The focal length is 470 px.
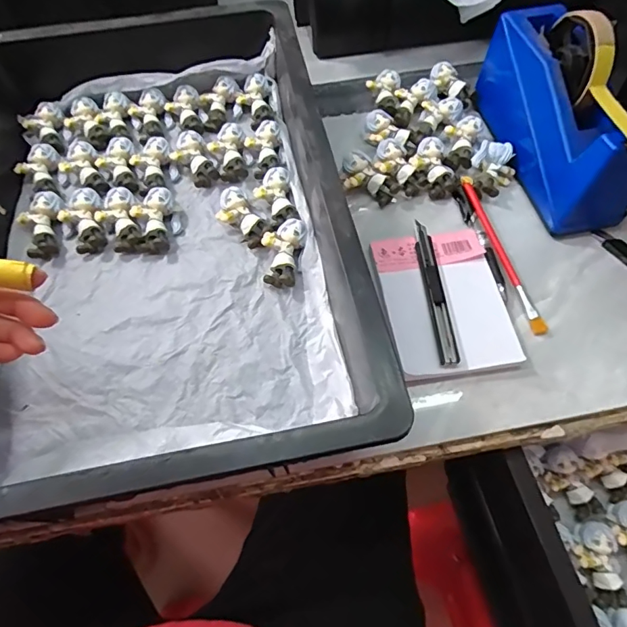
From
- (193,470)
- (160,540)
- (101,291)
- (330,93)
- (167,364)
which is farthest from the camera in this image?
(160,540)

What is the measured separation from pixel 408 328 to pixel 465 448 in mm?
100

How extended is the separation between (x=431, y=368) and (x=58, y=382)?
298 mm

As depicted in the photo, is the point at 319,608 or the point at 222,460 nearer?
the point at 222,460

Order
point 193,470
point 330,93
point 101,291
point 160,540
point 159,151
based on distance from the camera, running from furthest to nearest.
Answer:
point 160,540 → point 330,93 → point 159,151 → point 101,291 → point 193,470

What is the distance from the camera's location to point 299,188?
0.430m

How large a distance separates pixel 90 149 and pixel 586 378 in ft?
1.709

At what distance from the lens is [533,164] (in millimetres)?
454

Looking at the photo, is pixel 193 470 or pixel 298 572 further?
pixel 298 572

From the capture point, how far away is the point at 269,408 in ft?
1.165

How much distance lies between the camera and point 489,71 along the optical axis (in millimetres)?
499

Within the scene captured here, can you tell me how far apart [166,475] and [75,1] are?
1.896 feet

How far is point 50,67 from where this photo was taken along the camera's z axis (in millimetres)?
542

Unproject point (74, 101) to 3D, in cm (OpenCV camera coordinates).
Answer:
(-27.0, -23.9, 52.3)

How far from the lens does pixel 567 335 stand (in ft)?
1.276

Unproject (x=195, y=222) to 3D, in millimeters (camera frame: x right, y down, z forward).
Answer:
(-115, -89, 453)

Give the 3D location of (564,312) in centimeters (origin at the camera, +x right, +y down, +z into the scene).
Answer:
(21.3, -0.1, 39.9)

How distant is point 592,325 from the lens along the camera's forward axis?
0.393 metres

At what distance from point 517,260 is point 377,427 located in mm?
242

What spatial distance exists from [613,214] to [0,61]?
1.988ft

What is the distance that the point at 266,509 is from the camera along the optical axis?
0.524 m

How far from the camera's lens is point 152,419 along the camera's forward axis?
14.07 inches

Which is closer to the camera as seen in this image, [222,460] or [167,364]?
[222,460]
